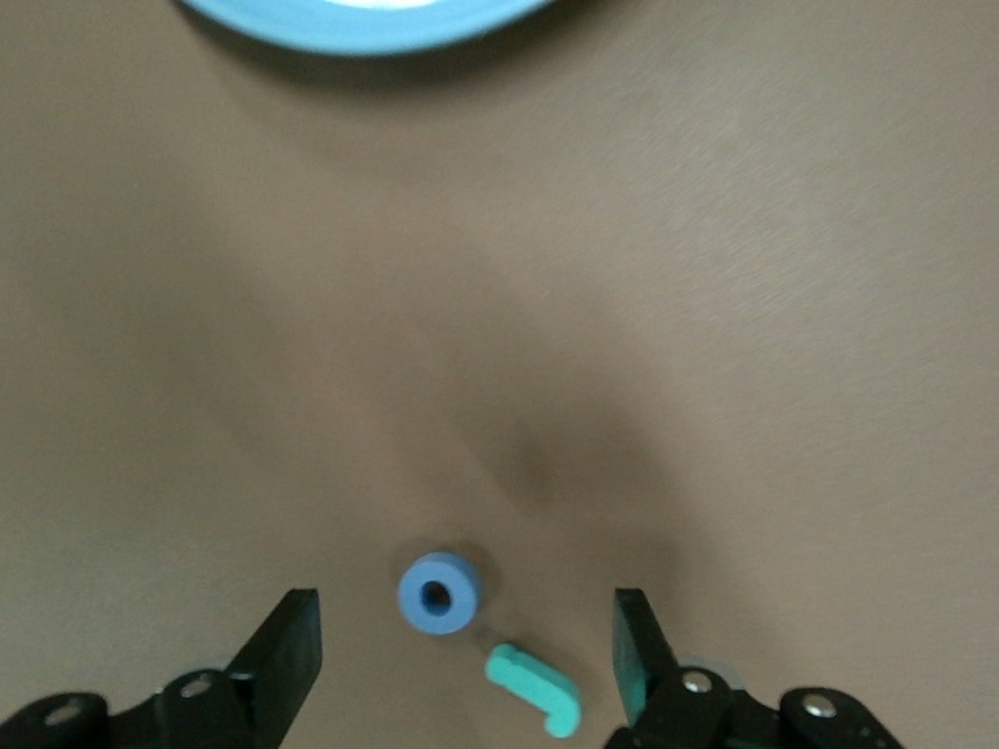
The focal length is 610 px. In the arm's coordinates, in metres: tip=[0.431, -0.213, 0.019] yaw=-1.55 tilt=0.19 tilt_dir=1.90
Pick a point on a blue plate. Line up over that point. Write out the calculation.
Blue plate: at (331, 27)
Spot straight below the gripper: (488, 564)
Offset right in the image: about -0.034 m
Offset up in the image: about 0.155 m
Image right, in the arm's axes = (cos(yaw), sin(yaw)) = (cos(-1.55), sin(-1.55)) = (0.021, -1.000)
Image up, in the arm's axes = (-sin(yaw), cos(yaw)) = (1.000, 0.021)
Move = offset right * image right + offset up * image up = -0.034 * (0.021, -1.000) + 0.155 * (1.000, 0.021) = (0.154, 0.037) m
Goal = tip + move = (0.431, -0.213) + (0.154, 0.037) = (0.585, -0.176) m
Length of the move = sqrt(0.154^2 + 0.037^2) = 0.158 m
Lined up before moving (within 0.02 m)? 0.158 >= 0.02, so no
